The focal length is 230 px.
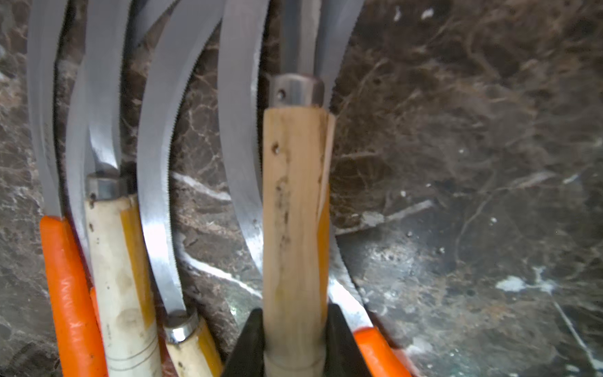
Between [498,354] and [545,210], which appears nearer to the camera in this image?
[545,210]

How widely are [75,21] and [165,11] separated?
43 mm

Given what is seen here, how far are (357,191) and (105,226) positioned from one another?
0.11m

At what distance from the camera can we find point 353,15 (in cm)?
7.7

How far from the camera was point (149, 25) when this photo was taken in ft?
0.29

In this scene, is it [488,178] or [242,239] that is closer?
[488,178]

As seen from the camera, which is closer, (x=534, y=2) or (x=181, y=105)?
(x=534, y=2)

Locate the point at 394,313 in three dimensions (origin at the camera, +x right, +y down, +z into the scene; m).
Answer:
(0.045, 0.057, 0.114)

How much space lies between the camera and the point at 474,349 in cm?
11.3

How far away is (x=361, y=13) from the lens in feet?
0.25

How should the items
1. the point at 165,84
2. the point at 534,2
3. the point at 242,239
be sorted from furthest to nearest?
1. the point at 242,239
2. the point at 165,84
3. the point at 534,2

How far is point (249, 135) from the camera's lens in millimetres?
92

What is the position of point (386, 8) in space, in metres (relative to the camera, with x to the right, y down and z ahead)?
(0.028, -0.055, 0.076)

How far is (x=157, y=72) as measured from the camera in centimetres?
9.2

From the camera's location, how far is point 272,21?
82 mm

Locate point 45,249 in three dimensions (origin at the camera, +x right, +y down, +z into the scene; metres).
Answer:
(-0.141, 0.031, 0.123)

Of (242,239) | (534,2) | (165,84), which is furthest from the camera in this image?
(242,239)

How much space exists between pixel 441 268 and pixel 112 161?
0.15m

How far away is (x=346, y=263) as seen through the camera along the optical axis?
0.357 feet

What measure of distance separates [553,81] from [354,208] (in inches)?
2.95

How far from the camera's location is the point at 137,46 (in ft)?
0.30

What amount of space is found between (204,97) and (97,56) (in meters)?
0.04

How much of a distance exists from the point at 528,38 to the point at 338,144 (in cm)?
6.5
